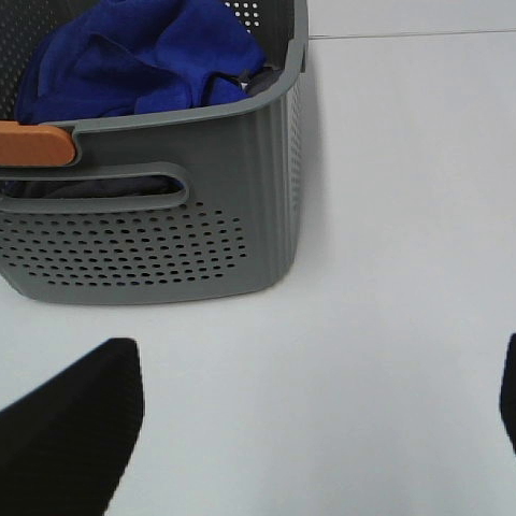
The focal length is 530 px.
> so is the grey perforated basket at (153, 242) left of the tool tip or what
True or false?
True.
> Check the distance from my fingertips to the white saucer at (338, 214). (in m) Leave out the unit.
White saucer not visible.
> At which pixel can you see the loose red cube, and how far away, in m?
Loose red cube not visible.
